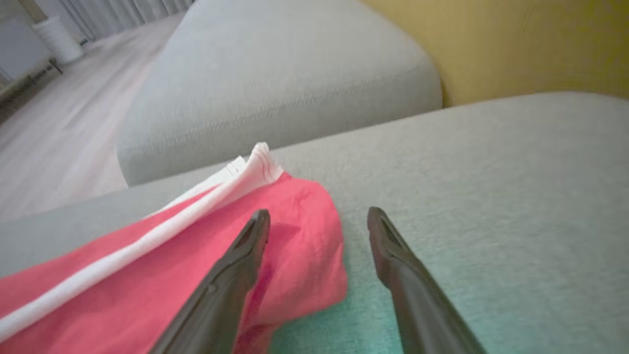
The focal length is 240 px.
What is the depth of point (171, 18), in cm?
249.8
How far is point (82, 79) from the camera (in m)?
1.772
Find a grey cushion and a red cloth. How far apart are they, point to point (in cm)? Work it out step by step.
Grey cushion: at (282, 73), depth ~ 37.1 cm
Red cloth: at (114, 320), depth ~ 11.8 cm
Offset across the image ~ 25.8 cm
Depth offset = 37.1 - 11.8 = 25.3 cm
Distance = sqrt(offset across the image**2 + depth offset**2) = sqrt(25.8**2 + 25.3**2) = 36.1 cm
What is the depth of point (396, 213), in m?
0.156
